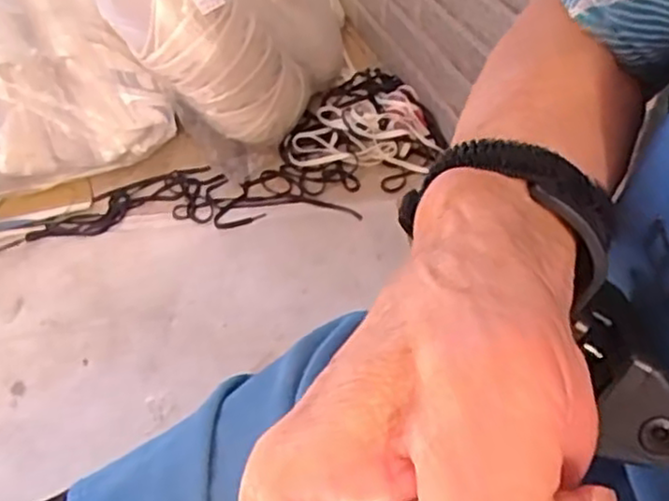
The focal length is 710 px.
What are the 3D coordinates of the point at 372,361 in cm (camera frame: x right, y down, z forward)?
(0.7, 2.1, 14.1)

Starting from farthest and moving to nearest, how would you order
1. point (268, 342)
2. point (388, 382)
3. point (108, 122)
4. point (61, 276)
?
point (108, 122), point (61, 276), point (268, 342), point (388, 382)

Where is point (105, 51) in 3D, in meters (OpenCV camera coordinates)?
(-0.351, -0.304, 1.050)

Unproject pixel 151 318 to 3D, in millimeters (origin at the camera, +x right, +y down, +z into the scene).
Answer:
(-226, 83, 875)

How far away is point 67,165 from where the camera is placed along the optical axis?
3.390ft

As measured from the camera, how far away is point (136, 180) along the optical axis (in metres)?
1.086

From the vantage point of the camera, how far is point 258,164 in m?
1.067

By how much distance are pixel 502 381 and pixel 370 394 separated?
2.9 centimetres

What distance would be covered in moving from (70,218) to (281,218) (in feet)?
1.008

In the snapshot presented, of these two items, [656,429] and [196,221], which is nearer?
[656,429]

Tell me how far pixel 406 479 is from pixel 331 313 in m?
0.725

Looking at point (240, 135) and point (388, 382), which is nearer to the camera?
point (388, 382)

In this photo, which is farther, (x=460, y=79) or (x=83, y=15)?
(x=83, y=15)

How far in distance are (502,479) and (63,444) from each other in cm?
69.9

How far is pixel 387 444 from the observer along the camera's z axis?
0.137m

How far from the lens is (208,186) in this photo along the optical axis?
104.0cm

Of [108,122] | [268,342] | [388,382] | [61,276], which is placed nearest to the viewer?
[388,382]

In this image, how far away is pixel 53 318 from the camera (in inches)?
34.38

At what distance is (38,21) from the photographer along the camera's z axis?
1.022 m

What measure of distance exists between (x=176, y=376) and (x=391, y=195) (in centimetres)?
39.9

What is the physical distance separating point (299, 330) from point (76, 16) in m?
0.628

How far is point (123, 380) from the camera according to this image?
808mm

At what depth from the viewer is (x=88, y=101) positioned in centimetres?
103.0
